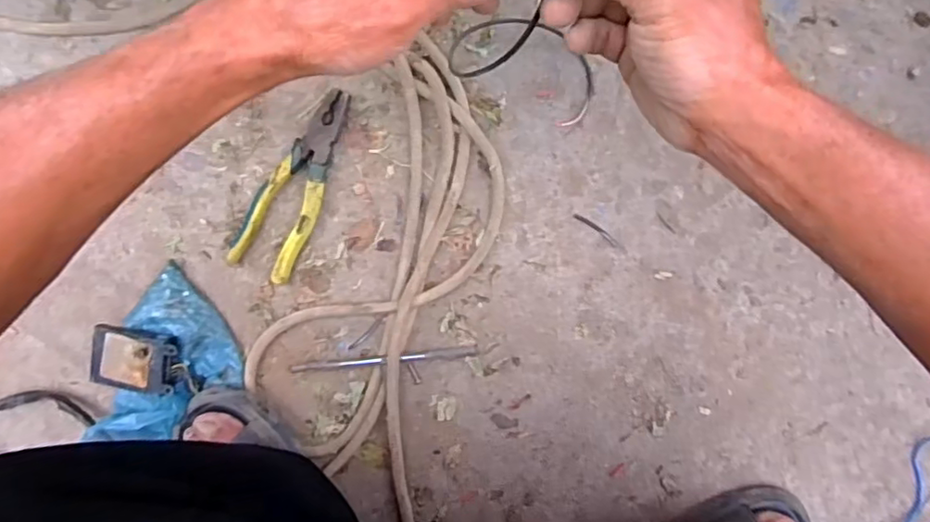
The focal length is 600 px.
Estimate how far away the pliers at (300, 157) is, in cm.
58.8
